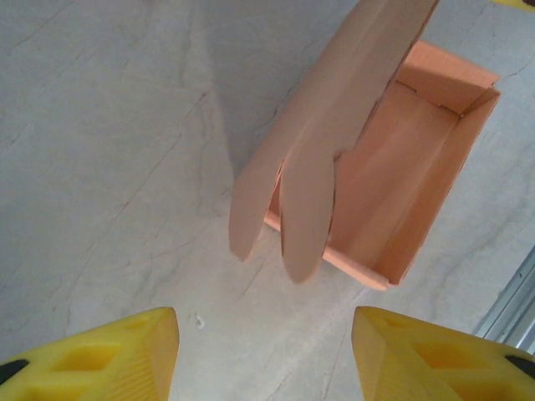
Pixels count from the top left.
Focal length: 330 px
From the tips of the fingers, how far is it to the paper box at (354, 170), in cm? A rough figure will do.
17

